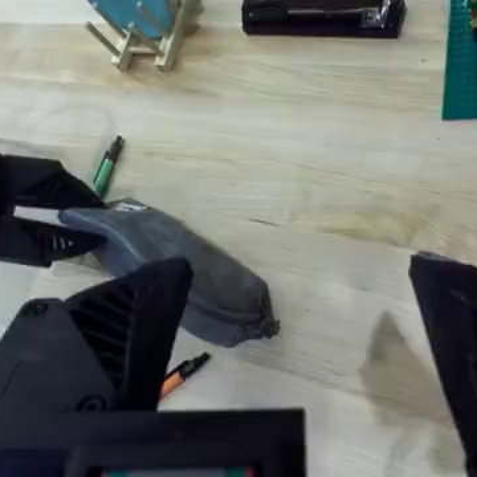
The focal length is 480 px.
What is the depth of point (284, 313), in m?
0.46
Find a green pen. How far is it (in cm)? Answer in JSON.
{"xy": [110, 158], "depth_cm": 57.8}
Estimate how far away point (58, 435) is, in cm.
9.9
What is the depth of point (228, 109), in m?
0.55
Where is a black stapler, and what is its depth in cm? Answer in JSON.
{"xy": [361, 19], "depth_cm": 50.5}
